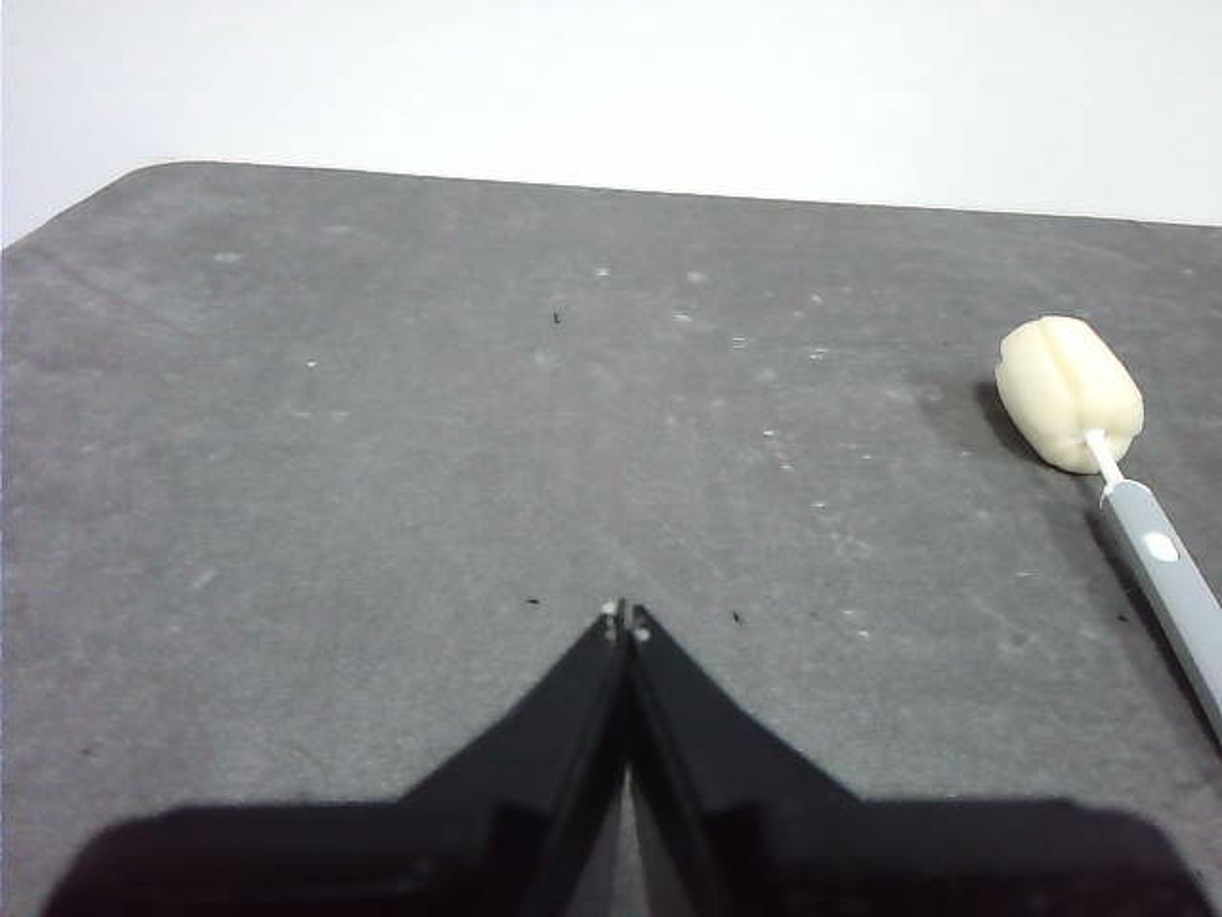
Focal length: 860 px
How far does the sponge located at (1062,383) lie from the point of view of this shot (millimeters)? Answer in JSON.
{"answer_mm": 393}
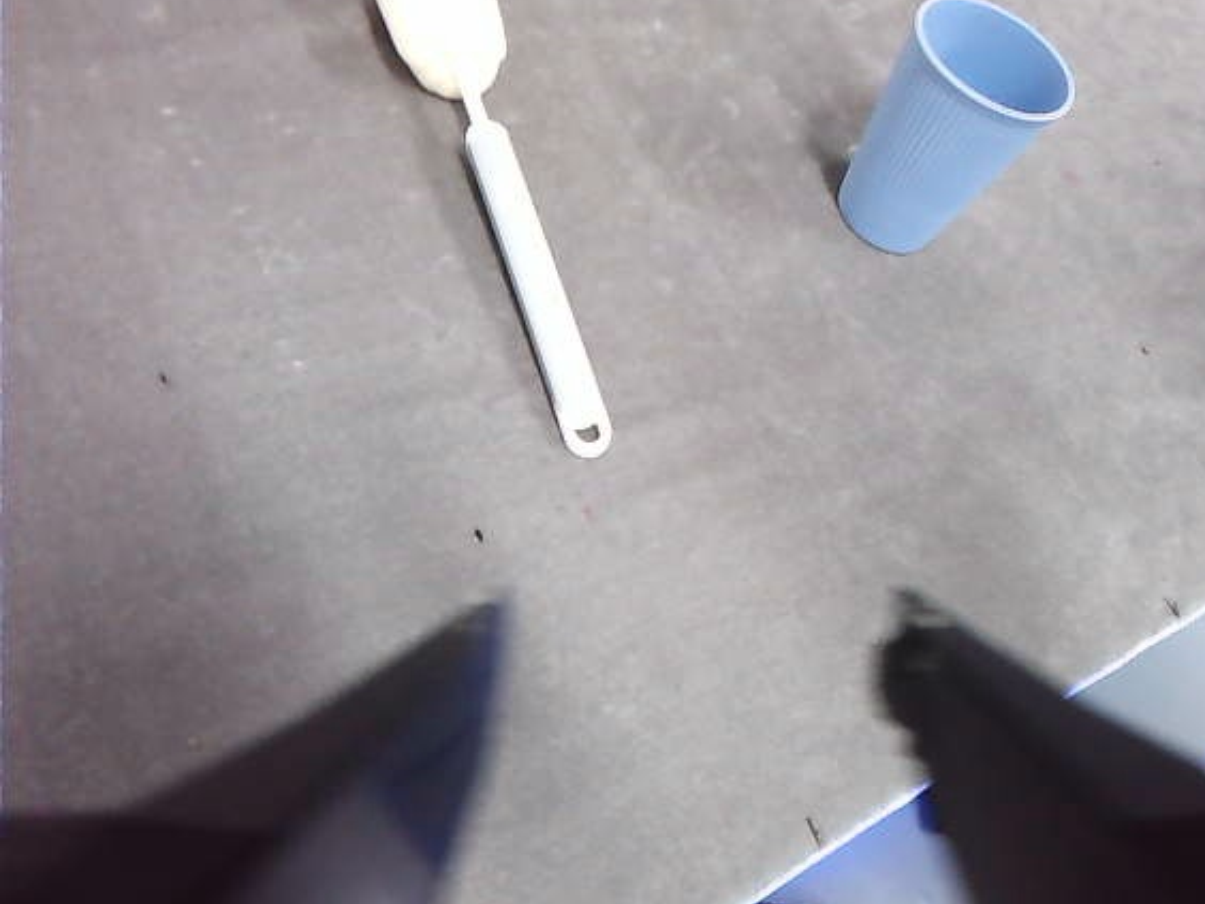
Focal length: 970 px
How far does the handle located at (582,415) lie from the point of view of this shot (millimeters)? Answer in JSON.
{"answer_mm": 387}
